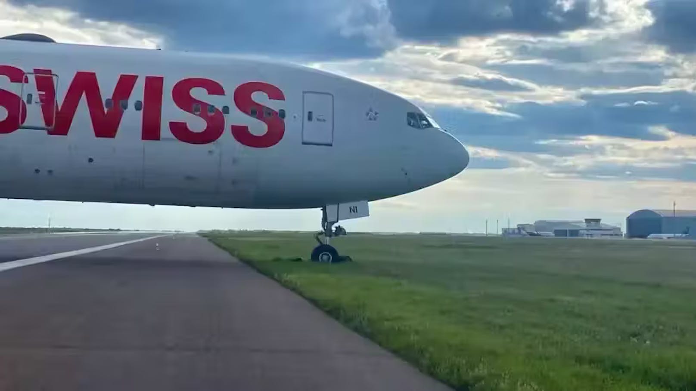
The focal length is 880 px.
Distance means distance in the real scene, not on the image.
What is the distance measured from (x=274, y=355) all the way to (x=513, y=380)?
8.71 ft

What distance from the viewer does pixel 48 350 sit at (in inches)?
370

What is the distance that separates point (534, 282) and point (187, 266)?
34.1 feet

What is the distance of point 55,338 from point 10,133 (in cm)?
1593

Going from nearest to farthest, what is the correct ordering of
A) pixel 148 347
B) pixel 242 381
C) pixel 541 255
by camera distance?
pixel 242 381
pixel 148 347
pixel 541 255

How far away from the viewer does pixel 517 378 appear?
8.75 metres

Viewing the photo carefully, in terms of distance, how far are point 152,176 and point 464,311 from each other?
1381 cm

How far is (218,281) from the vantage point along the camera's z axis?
20203 mm

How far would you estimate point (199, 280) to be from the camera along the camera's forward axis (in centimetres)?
2033

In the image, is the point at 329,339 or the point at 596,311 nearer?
the point at 329,339

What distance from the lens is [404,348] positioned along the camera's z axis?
1068 centimetres

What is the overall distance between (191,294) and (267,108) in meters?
11.0

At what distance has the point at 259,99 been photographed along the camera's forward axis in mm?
26453

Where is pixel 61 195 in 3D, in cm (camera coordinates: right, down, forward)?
(-852, 0, 2630)

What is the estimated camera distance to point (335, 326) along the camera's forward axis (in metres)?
12.6

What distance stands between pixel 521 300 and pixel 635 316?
2.56 m

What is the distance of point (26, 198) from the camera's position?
87.2 feet

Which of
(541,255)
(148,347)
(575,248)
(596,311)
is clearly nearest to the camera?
(148,347)

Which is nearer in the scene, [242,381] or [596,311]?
[242,381]

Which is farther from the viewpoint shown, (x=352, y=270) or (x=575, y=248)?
(x=575, y=248)

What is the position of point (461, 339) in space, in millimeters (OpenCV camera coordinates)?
(1442, 1840, 11266)

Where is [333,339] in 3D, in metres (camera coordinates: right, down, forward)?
(-0.18, 1.84, 11.28)

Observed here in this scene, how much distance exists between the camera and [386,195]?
29.0 m
